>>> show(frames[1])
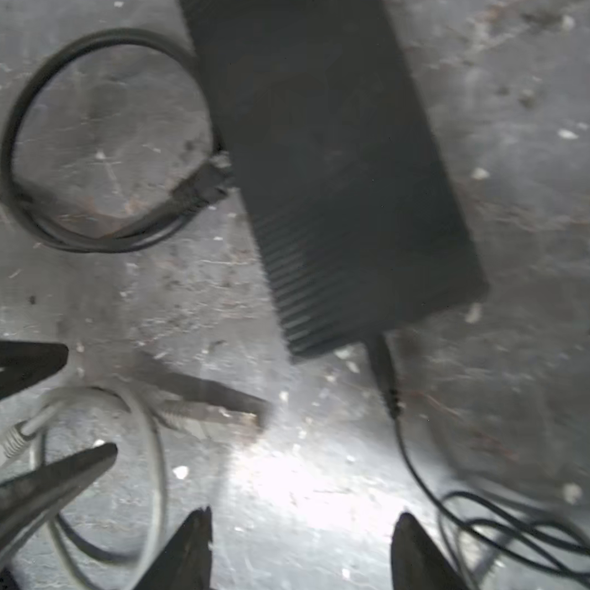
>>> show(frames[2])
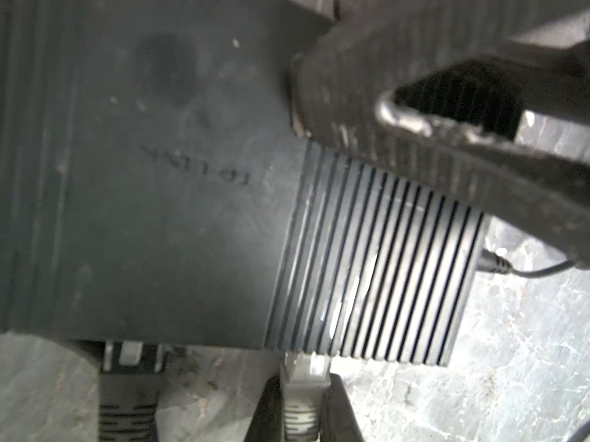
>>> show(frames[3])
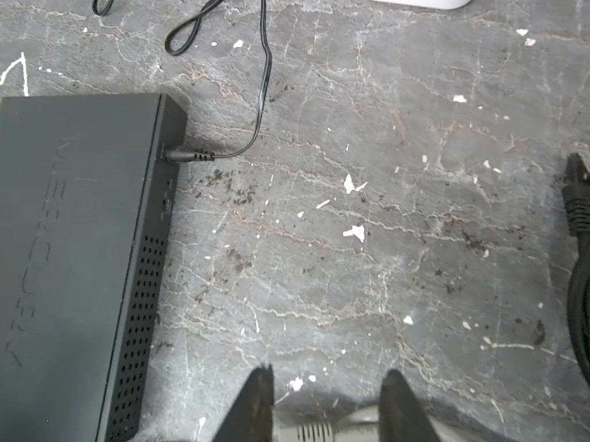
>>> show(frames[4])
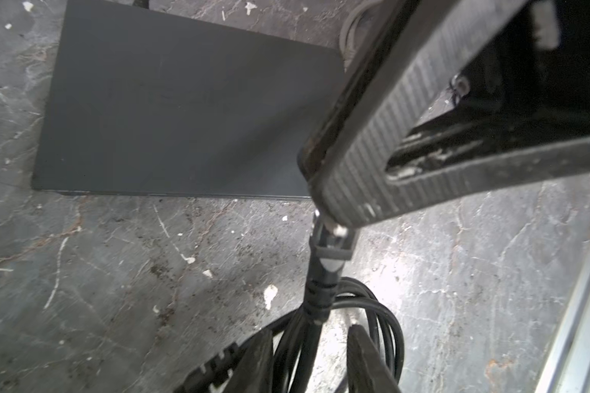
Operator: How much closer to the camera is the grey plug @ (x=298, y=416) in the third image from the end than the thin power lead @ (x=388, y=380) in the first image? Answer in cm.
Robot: 5.0 centimetres
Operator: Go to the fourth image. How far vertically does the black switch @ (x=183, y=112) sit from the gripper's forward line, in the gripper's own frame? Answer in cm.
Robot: up: 6.4 centimetres
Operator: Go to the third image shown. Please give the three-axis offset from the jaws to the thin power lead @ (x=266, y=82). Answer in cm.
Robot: left: 3.4 centimetres / up: 2.4 centimetres / forward: 16.8 centimetres
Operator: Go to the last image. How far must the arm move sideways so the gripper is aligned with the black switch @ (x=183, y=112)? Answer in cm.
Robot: left: 6.8 centimetres
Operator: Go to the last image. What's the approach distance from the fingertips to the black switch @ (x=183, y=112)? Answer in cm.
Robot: 8.6 centimetres
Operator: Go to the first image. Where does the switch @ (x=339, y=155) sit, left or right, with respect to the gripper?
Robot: right
